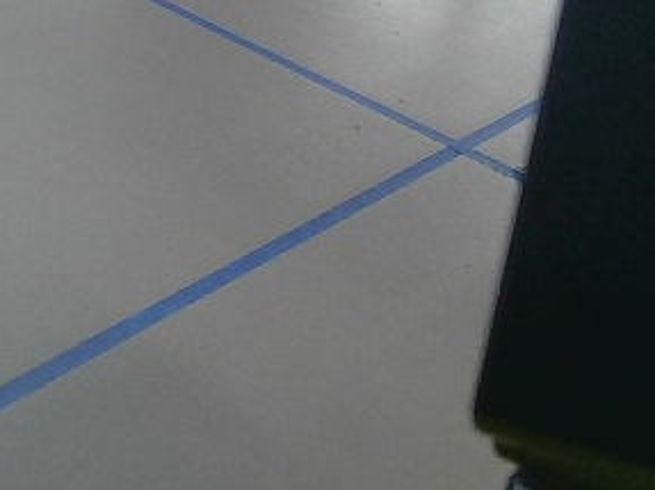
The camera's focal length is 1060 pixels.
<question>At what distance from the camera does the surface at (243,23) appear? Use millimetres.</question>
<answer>Around 741 mm.</answer>
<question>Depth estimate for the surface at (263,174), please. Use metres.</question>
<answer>Around 0.572 m.</answer>
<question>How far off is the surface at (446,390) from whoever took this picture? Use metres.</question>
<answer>Around 0.446 m.</answer>
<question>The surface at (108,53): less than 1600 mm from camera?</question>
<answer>Yes.</answer>
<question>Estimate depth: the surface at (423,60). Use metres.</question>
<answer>Around 0.751 m.</answer>
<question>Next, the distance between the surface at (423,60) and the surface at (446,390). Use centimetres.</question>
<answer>Around 35.9 cm.</answer>
